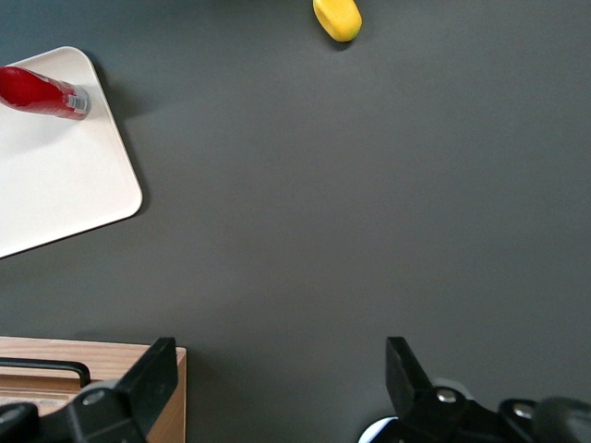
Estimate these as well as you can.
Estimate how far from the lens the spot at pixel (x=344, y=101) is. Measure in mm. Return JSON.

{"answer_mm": 539}

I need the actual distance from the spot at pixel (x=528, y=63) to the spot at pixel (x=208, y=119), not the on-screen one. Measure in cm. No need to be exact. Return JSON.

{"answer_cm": 49}

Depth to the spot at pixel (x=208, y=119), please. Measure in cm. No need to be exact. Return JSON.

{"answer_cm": 54}

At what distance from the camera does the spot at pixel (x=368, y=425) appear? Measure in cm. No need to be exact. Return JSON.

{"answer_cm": 63}

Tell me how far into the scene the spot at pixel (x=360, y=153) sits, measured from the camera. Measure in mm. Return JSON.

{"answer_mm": 553}

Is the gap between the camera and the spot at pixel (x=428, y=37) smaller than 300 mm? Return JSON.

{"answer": false}

